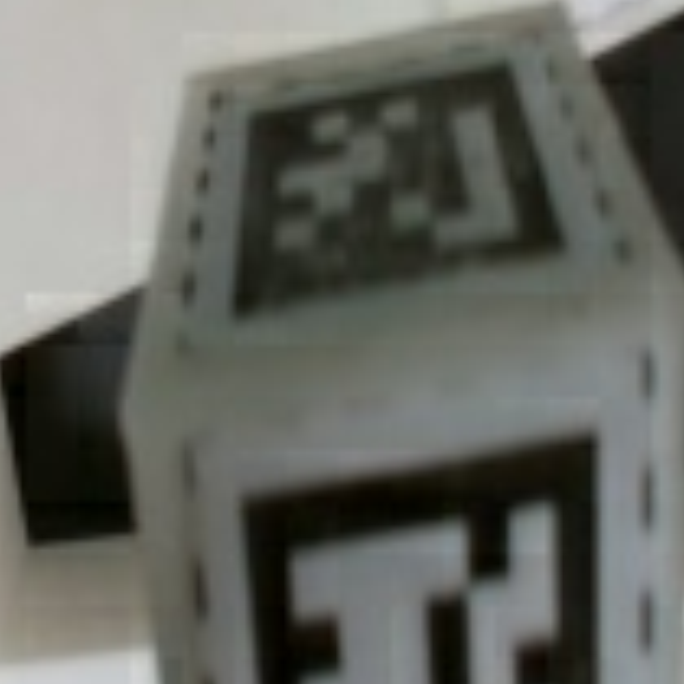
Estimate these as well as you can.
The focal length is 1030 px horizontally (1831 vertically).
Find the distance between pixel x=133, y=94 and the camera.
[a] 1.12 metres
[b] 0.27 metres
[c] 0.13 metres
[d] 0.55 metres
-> c
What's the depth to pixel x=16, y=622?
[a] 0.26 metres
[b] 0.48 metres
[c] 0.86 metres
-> a
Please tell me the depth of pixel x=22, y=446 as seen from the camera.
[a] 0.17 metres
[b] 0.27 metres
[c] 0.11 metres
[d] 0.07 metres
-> b
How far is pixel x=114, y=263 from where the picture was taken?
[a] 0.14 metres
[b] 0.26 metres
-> a
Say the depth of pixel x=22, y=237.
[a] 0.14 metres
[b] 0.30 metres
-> a
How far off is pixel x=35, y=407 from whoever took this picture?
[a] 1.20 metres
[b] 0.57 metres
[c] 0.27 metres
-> c
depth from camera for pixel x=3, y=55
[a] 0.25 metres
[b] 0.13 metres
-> b
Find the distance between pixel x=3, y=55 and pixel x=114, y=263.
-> 0.02 metres
